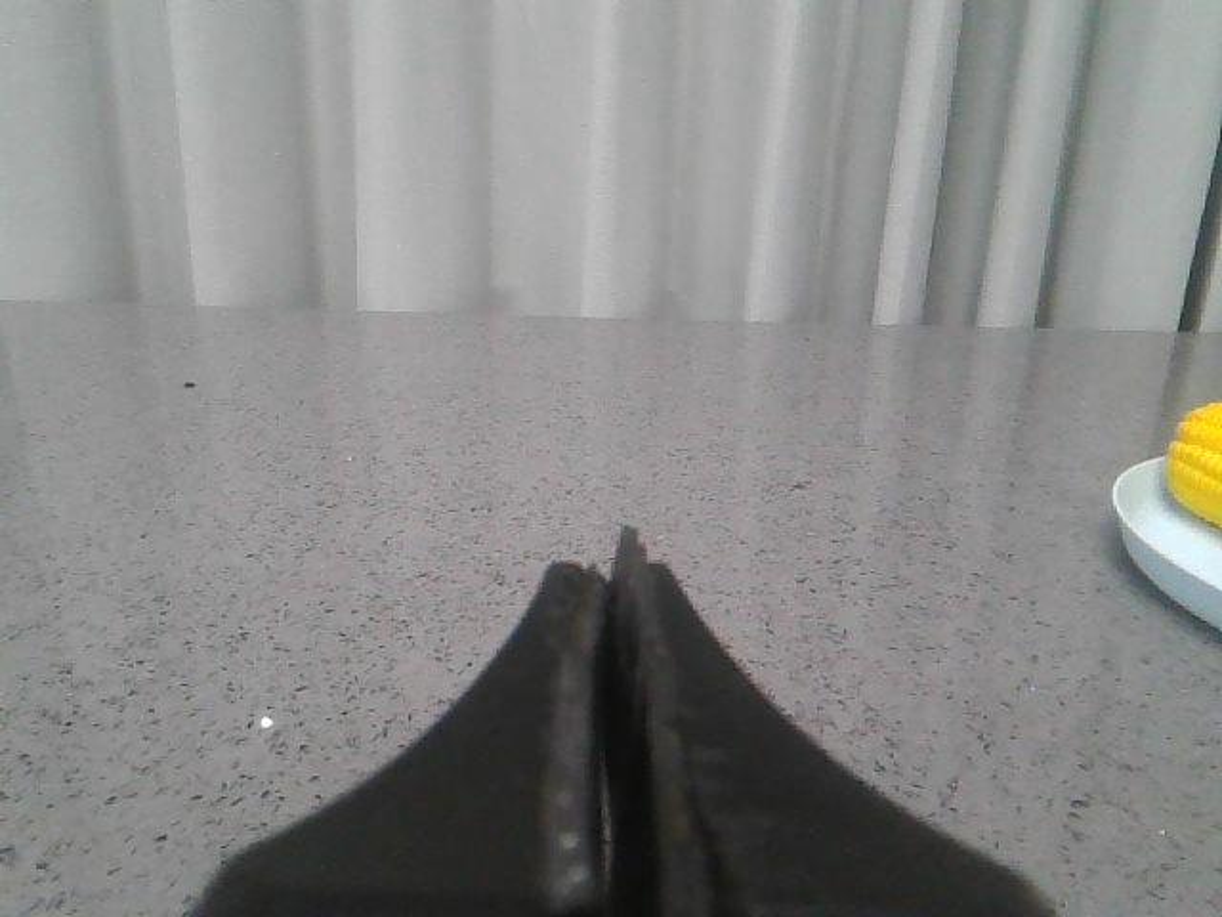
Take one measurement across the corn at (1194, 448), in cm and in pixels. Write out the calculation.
True size ≈ 4.5 cm
Endpoints: (1194, 409), (1194, 512)
Apparent size = 512 - 409 = 103 px
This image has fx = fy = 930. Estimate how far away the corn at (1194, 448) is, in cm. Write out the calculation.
Distance from the camera = focal length × true size / apparent size = 930 × 4.5 / 103 = 40.6 cm
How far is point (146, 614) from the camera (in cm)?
31.2
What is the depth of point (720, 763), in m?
0.074
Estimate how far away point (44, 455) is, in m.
0.442
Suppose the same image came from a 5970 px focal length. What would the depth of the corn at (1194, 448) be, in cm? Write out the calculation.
Distance from the camera = focal length × true size / apparent size = 5970 × 4.5 / 103 = 260.8 cm
